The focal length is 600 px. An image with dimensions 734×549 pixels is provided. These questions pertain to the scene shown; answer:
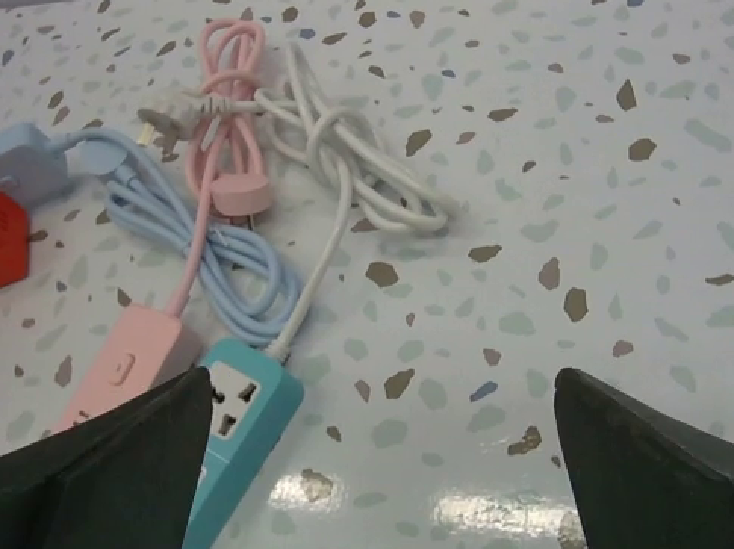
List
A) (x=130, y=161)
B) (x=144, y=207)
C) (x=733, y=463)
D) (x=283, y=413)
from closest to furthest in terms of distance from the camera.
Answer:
1. (x=733, y=463)
2. (x=283, y=413)
3. (x=144, y=207)
4. (x=130, y=161)

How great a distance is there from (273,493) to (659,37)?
379 millimetres

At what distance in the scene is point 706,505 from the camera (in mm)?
75

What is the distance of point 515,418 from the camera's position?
297 millimetres

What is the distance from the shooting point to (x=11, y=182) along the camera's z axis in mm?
429

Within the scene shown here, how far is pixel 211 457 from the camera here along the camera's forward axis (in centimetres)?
29.4

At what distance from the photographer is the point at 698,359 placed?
0.29 metres

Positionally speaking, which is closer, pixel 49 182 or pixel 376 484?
pixel 376 484

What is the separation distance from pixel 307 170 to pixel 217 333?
0.13 m

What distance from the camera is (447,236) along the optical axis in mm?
361

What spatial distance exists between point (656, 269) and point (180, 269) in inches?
11.49

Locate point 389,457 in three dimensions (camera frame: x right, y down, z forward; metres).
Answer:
(0.012, 0.095, 0.303)

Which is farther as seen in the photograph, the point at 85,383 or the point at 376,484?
the point at 85,383

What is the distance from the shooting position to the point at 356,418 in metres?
0.32

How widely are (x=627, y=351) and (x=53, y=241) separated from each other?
1.294ft

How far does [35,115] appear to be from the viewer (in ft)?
1.72

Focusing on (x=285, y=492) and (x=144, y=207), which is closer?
(x=285, y=492)

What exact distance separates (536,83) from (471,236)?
12.7 cm

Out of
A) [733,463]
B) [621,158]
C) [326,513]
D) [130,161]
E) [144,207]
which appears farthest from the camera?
[130,161]

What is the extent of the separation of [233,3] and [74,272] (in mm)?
275

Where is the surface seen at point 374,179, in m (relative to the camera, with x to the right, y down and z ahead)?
(0.005, -0.059, 0.379)

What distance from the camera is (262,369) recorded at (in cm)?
31.1

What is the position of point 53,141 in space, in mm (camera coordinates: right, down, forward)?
(-220, -93, 430)
